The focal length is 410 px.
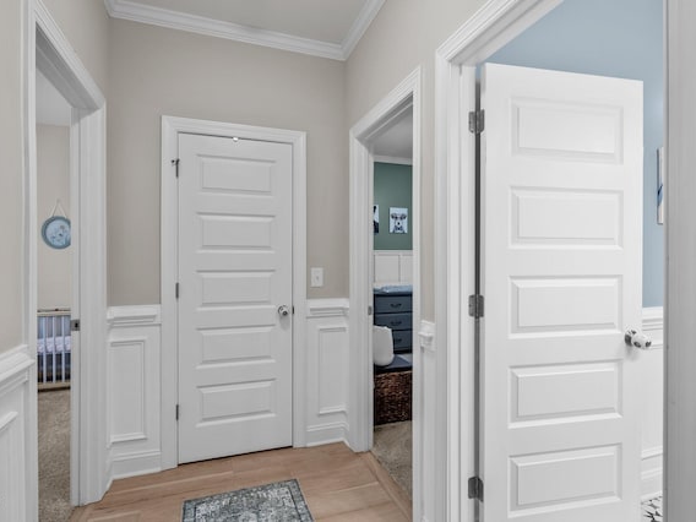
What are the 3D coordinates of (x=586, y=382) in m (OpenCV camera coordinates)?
(1.00, 0.51, 1.69)

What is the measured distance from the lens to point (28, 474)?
126 centimetres

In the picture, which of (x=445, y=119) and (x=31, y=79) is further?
(x=445, y=119)

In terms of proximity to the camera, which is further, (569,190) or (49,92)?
(49,92)

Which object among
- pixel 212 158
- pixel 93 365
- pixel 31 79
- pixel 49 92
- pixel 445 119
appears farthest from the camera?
pixel 49 92

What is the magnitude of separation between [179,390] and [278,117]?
6.03 feet

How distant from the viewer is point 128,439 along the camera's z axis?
2340mm

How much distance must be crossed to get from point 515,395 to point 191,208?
79.8 inches

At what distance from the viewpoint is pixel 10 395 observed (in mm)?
1143

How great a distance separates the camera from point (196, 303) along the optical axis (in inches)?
98.4

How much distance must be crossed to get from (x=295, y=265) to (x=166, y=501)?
4.86 ft

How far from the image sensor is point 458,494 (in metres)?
1.61

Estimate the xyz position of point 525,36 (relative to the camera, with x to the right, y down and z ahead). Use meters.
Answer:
(0.78, -1.00, 1.79)

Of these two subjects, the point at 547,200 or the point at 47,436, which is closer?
the point at 547,200

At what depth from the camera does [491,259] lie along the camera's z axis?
159 cm

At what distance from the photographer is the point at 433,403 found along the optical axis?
1720 millimetres

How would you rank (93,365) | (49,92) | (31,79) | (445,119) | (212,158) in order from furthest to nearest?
(49,92) → (212,158) → (93,365) → (445,119) → (31,79)

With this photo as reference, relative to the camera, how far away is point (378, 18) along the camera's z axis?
2.29 metres

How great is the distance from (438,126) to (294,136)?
1.30 metres

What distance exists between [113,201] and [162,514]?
65.9 inches

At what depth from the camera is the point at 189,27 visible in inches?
97.2

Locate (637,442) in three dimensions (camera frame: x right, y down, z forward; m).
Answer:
(1.26, 0.79, 1.75)

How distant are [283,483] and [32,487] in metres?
1.27
